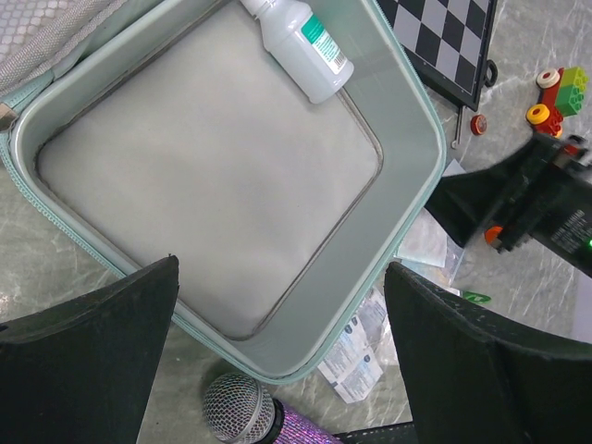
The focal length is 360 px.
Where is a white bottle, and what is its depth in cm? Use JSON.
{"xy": [301, 42], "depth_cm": 27.6}
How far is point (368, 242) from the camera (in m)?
0.299
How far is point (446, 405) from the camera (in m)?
0.088
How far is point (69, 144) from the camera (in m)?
0.233
